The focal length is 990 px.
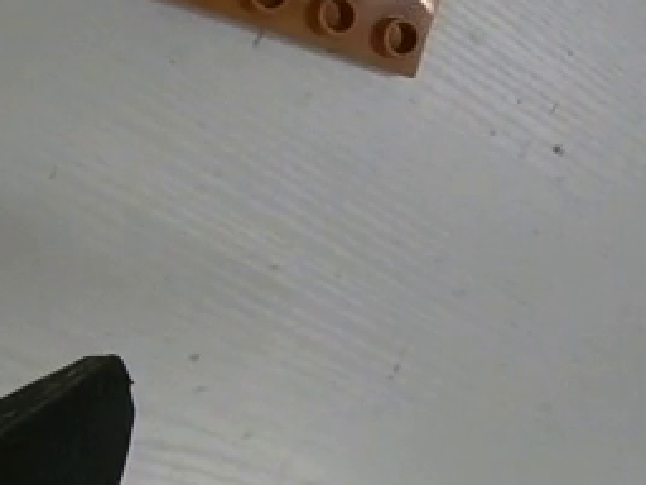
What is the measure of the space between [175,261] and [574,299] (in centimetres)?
11.1

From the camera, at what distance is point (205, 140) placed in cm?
23.1

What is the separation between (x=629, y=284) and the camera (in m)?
0.276

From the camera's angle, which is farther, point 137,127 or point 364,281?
point 364,281

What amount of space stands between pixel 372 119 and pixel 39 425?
136 mm

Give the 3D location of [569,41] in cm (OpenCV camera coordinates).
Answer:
(6.4, -5.2, 25.3)

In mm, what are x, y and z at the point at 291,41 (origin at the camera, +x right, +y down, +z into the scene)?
(-7, -46, 231)

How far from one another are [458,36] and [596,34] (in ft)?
0.133

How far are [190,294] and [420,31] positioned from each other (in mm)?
81

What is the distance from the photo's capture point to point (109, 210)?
22.8cm

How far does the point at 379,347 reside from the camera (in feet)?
0.842

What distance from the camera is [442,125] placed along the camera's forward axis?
0.248 meters

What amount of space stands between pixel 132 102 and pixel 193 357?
6.2 centimetres

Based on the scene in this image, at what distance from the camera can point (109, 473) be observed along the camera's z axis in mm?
150

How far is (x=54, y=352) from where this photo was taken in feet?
0.762

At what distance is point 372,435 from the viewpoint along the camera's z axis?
0.861ft

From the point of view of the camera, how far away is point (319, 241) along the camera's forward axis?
245 millimetres

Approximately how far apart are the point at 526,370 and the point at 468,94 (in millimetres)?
80

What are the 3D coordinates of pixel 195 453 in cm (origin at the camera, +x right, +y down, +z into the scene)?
(-3.1, 5.2, 24.8)
